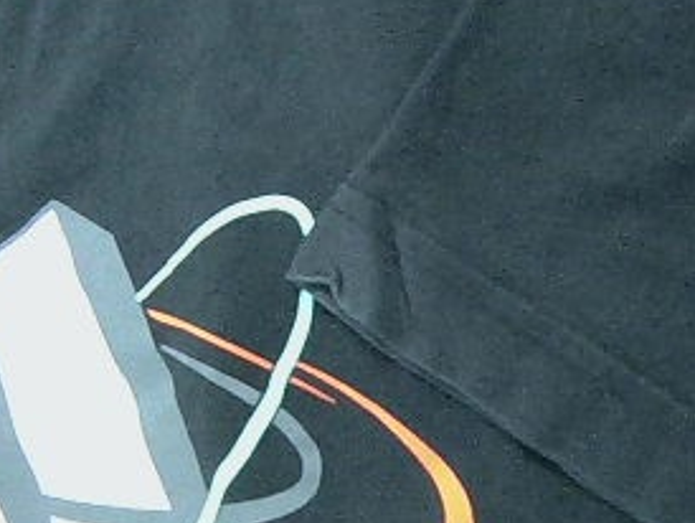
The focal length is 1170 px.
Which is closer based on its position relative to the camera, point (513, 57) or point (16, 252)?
point (513, 57)

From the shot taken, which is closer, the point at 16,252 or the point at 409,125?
the point at 409,125

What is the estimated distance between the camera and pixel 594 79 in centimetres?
23.9

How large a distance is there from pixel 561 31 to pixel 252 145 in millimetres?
81

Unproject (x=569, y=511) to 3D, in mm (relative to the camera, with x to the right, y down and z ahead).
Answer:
(45, 51, 233)

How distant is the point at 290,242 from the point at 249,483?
0.057m

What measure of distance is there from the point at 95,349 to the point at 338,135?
0.083m

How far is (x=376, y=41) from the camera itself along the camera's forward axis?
274 mm

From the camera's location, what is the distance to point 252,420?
0.898 feet

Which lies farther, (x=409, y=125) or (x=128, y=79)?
(x=128, y=79)

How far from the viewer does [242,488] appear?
0.272 m

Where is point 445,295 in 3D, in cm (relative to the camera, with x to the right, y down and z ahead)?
(2.1, 0.7, 25.1)

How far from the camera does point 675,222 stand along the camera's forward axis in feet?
0.737

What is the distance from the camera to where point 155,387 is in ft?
0.947

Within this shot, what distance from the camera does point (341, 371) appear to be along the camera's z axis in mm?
265

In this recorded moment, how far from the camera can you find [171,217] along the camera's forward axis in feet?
0.966

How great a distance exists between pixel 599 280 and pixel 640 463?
3.8cm

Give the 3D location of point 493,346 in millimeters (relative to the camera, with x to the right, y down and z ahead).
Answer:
(31, 18, 244)

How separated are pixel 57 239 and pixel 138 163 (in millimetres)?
30

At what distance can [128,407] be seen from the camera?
0.292 meters
